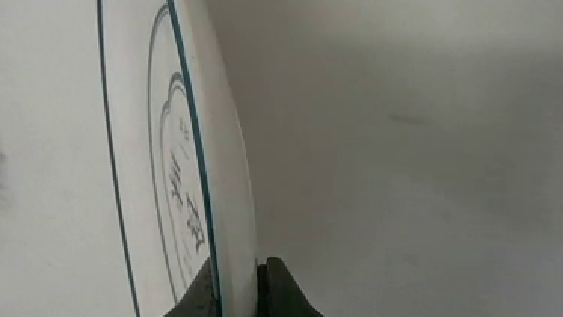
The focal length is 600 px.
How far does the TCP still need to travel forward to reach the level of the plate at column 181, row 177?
Around 1.7 in
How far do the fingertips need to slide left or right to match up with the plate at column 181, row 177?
0.7 in to the left
